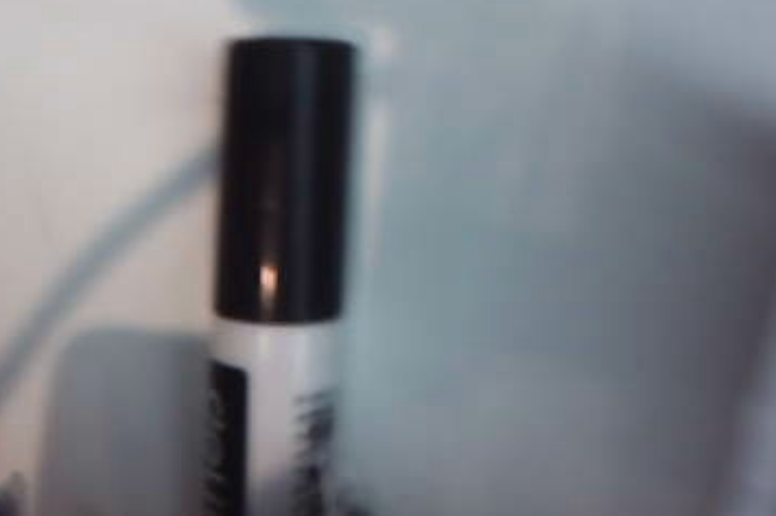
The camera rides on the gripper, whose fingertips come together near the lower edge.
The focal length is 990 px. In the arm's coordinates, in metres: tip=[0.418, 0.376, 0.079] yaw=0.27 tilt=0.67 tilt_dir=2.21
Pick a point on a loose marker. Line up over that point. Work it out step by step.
Loose marker: pixel (280, 259)
Where the gripper would land: (228, 463)
Gap right in the image ≈ 0.006 m
Gap up in the image ≈ 0.023 m
Image right, in the arm's axes = (cos(yaw), sin(yaw)) = (cos(0.27), sin(0.27)) = (0.964, 0.267)
Image up, in the arm's axes = (-sin(yaw), cos(yaw)) = (-0.267, 0.964)
Move = gap right × image right + gap up × image up = 0.006 × (0.964, 0.267) + 0.023 × (-0.267, 0.964) = (0.000, 0.024) m
Goal = tip + move = (0.418, 0.376) + (0.000, 0.024) = (0.418, 0.400) m
Length of the move = √(0.000² + 0.024²) = 0.024 m
Lined up already (within 0.02 m)? 0.024 ≥ 0.02, so no
